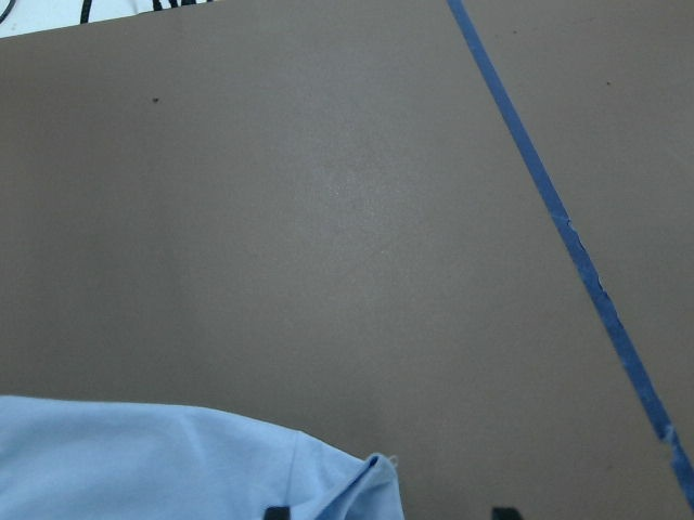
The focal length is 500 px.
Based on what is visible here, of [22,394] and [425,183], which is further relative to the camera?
[425,183]

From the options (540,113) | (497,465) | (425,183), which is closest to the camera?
(497,465)

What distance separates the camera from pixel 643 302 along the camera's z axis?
0.272m

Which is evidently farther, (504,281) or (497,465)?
(504,281)

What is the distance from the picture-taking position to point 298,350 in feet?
0.836

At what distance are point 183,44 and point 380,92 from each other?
137 millimetres

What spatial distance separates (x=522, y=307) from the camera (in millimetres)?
269

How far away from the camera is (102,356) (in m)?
0.250

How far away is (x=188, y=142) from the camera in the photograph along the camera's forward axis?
0.305 meters

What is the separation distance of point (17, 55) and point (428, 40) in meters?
0.274

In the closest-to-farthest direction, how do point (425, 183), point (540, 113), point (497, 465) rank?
point (497, 465), point (425, 183), point (540, 113)

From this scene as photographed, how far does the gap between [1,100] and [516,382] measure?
1.143ft

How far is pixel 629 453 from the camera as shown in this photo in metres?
0.240

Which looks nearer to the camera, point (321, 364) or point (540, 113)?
point (321, 364)

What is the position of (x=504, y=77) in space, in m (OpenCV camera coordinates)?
(0.104, -0.121, 0.335)

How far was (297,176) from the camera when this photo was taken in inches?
11.73

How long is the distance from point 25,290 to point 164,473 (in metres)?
0.123

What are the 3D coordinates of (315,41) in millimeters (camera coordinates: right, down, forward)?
(-23, -148, 342)

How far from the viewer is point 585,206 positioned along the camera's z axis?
0.970 feet

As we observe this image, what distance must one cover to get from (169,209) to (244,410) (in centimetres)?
12.2

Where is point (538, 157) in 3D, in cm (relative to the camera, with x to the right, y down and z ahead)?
(11.7, -6.2, 30.8)

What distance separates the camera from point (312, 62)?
0.334 metres

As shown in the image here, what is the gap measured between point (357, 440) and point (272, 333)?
0.068 metres
